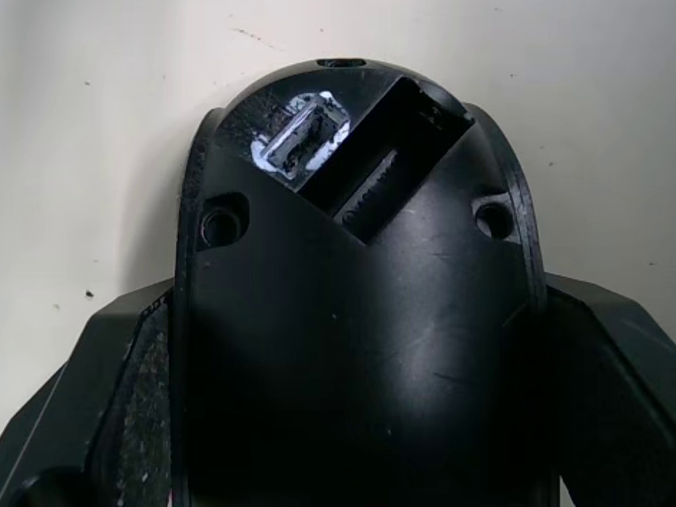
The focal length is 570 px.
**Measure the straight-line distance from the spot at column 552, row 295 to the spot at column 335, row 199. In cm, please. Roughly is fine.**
Close to 4 centimetres.

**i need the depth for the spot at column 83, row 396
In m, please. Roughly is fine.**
Looks like 0.06 metres.

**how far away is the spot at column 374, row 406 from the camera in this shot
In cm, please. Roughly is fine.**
8 centimetres or so.

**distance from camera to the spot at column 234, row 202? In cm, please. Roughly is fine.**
The spot at column 234, row 202 sits about 9 centimetres away.

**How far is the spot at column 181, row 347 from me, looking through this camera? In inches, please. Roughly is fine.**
Maybe 3 inches.

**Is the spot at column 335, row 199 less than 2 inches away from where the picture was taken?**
no

